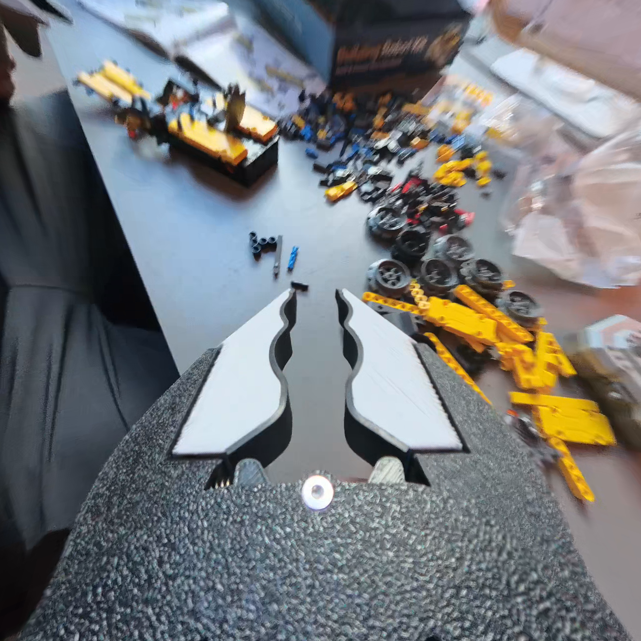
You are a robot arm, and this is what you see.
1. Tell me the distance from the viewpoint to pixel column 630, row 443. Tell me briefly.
About 21.2 cm.
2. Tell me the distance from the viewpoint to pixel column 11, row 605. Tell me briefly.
About 19.4 cm.
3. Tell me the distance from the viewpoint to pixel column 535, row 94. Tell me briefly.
About 42.8 cm.
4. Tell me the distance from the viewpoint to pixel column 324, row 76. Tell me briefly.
About 36.2 cm.
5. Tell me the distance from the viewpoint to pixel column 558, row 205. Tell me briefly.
About 28.8 cm.
